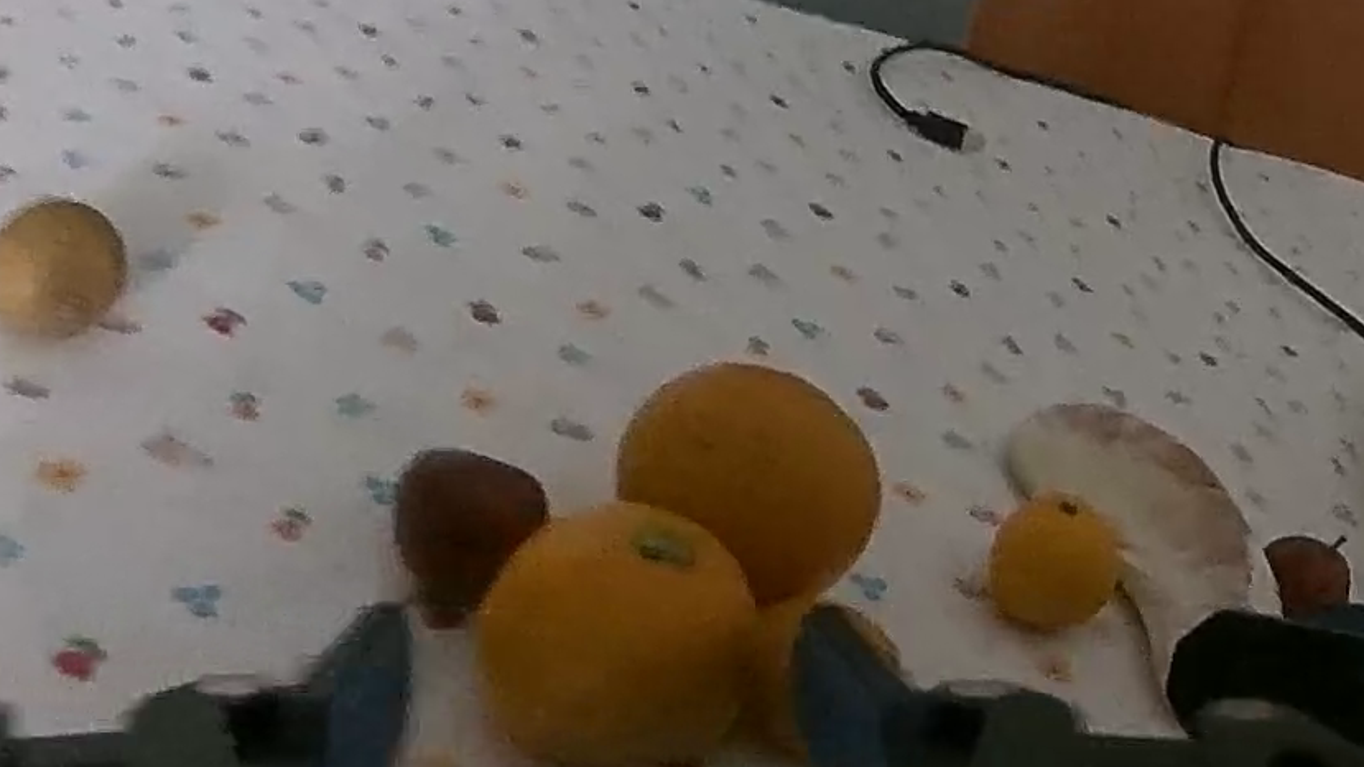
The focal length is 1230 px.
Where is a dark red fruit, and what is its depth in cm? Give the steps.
Position in the image: (461, 519)
Opposite edges: (409, 577), (501, 461)
Size in pixels = sqrt((501 - 409)^2 + (577 - 461)^2) = 148 px
True size: about 2.3 cm
Depth = focal length * true size / size in pixels = 1230 * 2.3 / 148 = 19.1 cm
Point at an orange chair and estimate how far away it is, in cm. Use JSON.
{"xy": [1233, 0], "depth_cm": 75.4}
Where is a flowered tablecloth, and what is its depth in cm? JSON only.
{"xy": [461, 167], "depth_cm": 31.4}
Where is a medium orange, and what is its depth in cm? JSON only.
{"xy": [614, 634], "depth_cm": 15.7}
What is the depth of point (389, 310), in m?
0.252
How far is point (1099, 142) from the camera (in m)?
0.503
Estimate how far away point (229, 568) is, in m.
0.182
